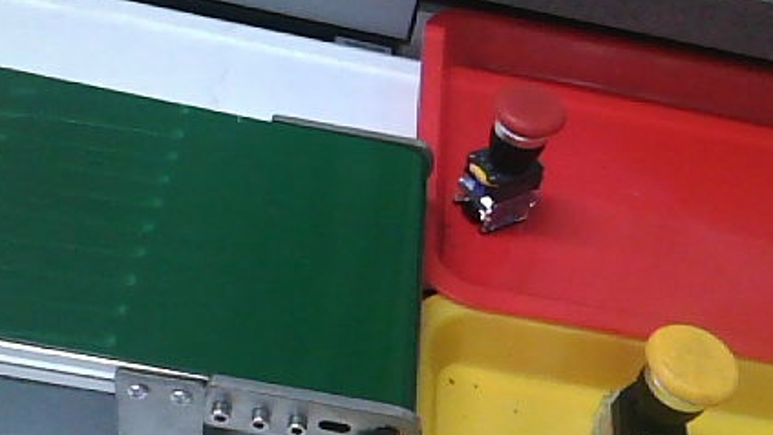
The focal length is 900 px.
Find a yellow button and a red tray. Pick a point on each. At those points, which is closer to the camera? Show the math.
Yellow button: pixel (691, 364), depth ≈ 35.8 cm
Red tray: pixel (748, 201), depth ≈ 55.2 cm
Comparison: 35.8 < 55.2
Closer to the camera: yellow button
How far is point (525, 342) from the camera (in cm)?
42.6
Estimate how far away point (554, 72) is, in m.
0.596
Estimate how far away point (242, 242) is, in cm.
37.4
